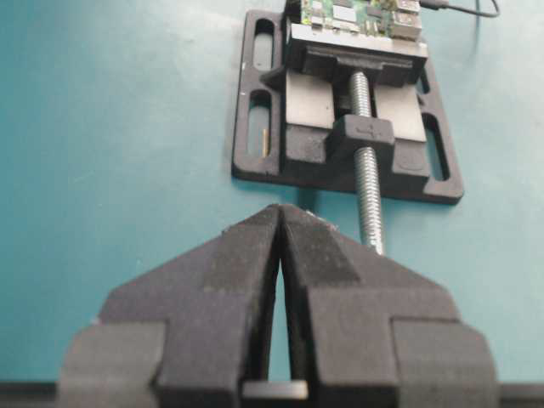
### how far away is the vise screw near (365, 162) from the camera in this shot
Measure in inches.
It's about 13.2 inches away.

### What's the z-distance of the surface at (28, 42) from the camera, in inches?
It's about 16.5 inches away.

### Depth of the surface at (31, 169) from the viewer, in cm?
Its depth is about 34.4 centimetres.

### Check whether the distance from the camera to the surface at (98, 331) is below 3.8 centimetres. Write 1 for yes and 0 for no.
0

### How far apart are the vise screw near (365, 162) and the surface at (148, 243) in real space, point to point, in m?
Just about 0.141 metres.

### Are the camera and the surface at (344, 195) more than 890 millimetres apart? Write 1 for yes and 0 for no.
0

